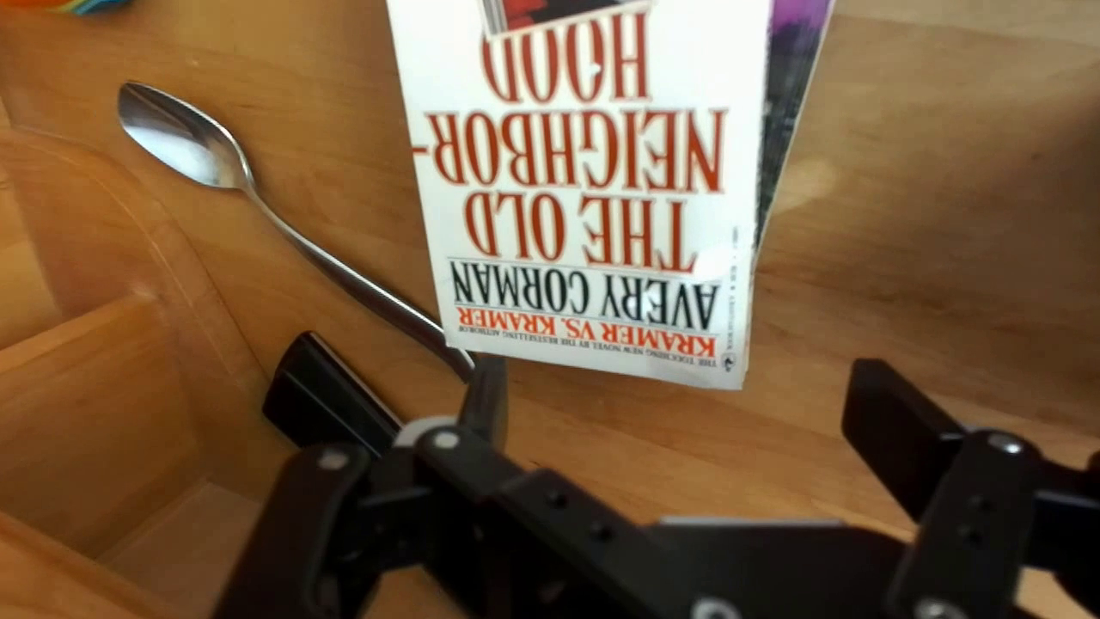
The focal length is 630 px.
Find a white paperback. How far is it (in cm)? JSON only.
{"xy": [586, 100], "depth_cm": 17.4}
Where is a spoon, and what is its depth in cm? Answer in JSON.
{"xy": [181, 136], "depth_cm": 29.3}
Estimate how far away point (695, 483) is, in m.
0.284
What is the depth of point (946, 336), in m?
0.212
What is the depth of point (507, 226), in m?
0.200
